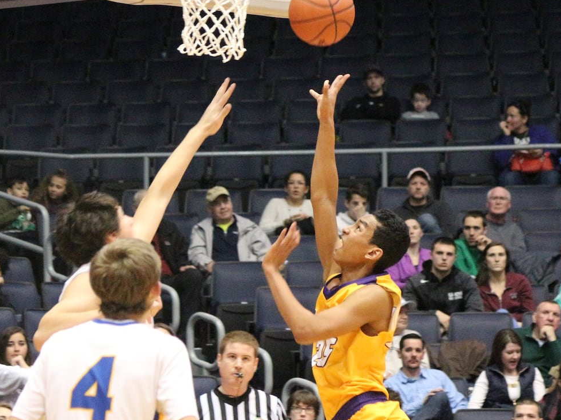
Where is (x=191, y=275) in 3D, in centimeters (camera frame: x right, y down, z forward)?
(-75, 55, 1871)

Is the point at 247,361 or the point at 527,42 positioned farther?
the point at 527,42

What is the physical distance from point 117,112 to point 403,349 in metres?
11.7

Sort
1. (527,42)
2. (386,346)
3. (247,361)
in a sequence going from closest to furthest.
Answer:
(386,346) < (247,361) < (527,42)

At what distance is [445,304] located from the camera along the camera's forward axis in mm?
18550

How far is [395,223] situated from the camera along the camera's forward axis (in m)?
9.62

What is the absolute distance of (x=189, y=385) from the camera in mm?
6541

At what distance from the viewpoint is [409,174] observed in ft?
70.3

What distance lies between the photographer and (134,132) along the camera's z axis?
2582 cm

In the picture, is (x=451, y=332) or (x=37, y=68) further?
(x=37, y=68)

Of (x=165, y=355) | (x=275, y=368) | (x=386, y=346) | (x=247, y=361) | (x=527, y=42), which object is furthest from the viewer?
(x=527, y=42)

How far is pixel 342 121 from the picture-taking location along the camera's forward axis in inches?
986

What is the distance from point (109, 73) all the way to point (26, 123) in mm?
2587

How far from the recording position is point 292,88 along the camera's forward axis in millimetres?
27114

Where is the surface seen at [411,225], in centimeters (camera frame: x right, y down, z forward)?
(115, 14, 1952)

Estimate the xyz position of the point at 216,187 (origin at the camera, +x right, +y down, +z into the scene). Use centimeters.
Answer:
(-63, -23, 2187)

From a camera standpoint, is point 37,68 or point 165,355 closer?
point 165,355

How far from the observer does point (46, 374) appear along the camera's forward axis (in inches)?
262

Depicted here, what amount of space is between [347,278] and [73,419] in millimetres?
3418

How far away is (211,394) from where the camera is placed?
40.1 ft

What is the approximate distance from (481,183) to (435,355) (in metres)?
6.20

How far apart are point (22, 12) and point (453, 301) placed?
46.0 ft

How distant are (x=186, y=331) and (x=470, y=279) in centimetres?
241
